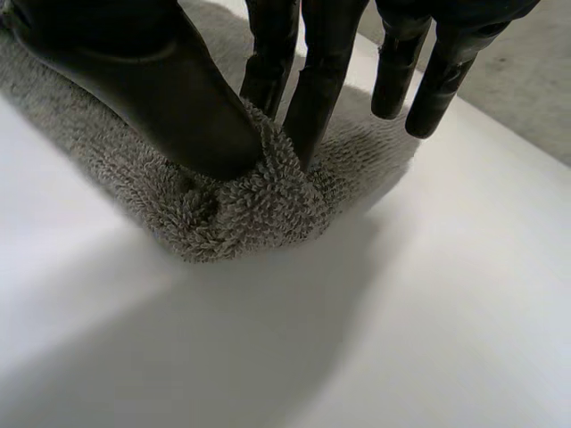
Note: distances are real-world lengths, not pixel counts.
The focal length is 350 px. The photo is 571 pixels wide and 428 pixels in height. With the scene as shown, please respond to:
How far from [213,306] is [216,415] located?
0.07 meters

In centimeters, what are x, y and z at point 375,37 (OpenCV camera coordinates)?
(17.5, -32.9, 66.0)

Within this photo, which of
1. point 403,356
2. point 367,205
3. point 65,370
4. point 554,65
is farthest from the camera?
point 554,65

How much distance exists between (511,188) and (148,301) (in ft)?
1.47

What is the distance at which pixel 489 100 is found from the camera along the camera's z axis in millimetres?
581

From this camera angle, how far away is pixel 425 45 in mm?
615

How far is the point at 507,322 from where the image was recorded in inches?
12.11

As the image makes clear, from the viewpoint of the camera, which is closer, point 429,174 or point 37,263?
point 37,263

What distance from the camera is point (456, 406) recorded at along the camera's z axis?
248mm

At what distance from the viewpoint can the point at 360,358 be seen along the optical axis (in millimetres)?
256

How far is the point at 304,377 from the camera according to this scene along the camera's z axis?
0.766 ft

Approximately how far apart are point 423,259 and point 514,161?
279mm

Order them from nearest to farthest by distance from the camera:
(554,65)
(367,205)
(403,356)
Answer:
(403,356) → (367,205) → (554,65)

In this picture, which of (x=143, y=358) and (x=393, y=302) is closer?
(x=143, y=358)

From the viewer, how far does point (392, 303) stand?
0.30 meters

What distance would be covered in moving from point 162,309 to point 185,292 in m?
0.02

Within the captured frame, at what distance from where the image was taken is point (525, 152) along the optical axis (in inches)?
20.81

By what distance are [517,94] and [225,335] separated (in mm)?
588

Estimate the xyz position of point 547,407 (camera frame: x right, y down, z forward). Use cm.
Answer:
(19.7, 14.6, 26.0)

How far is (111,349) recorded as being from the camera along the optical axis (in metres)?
0.22

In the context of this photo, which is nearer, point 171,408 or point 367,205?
point 171,408

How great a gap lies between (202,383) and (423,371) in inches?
6.24

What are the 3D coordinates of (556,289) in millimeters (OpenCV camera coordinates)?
(272, 78, 346)
